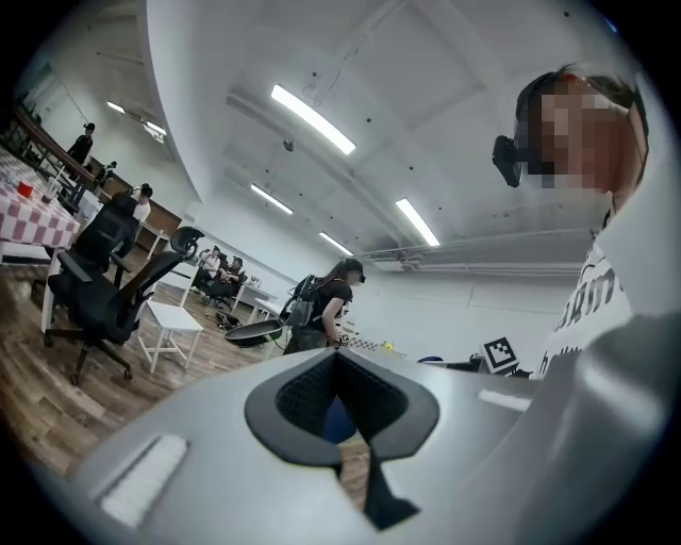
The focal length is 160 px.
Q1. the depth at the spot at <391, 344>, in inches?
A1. The spot at <391, 344> sits about 146.7 in away.

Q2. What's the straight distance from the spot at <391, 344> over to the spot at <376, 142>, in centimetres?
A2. Estimated: 435.8 cm.

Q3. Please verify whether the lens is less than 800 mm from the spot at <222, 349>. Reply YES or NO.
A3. NO

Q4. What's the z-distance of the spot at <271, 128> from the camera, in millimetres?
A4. It's 2234 mm away.

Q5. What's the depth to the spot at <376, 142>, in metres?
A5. Depth: 2.207 m.

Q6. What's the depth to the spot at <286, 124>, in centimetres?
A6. I'd say 223.0 cm.

